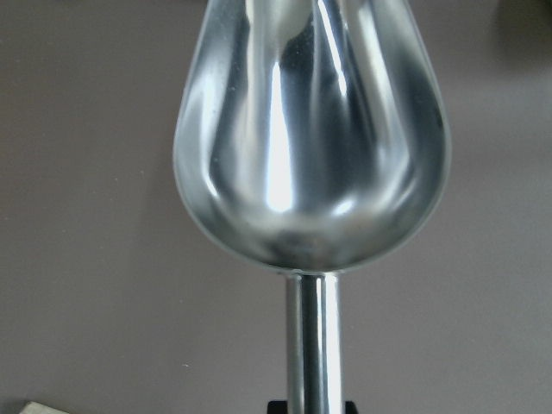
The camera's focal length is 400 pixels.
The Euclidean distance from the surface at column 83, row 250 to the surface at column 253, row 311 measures 16.2 cm.
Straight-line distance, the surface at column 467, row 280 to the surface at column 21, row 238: 40.0 cm.
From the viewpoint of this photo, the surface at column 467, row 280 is 35.4 cm away.
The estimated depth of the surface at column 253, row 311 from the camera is 36.6 cm.
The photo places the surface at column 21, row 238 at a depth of 35.6 cm.
